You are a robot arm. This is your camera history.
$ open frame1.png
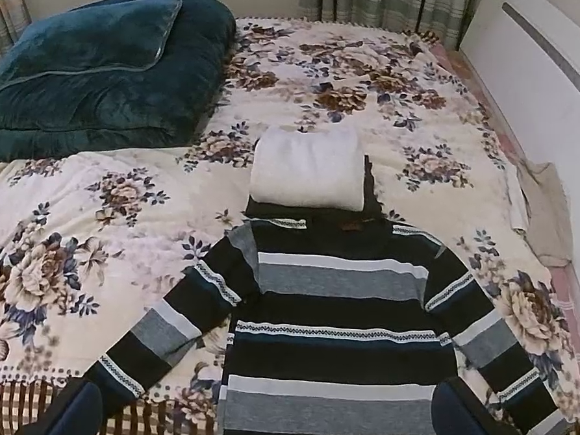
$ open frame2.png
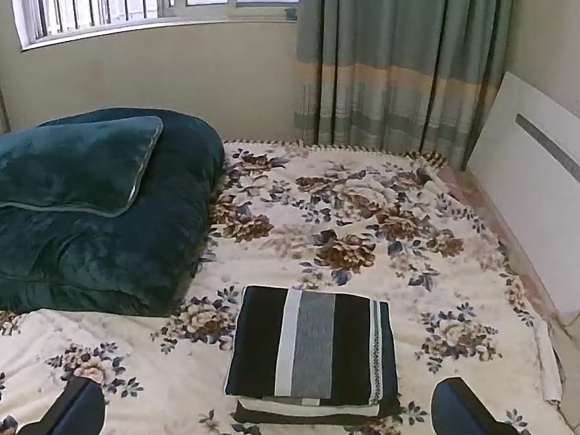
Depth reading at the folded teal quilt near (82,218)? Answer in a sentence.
It's 89.6 centimeters away.
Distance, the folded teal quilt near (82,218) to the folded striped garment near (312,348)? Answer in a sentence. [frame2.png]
It's about 63.1 centimeters.
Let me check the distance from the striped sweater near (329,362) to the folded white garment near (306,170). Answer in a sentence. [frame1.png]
They're about 41.0 centimeters apart.
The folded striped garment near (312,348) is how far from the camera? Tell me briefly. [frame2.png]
Somewhere near 64.4 centimeters.
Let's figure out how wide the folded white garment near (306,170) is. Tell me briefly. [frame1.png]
roughly 24.6 centimeters
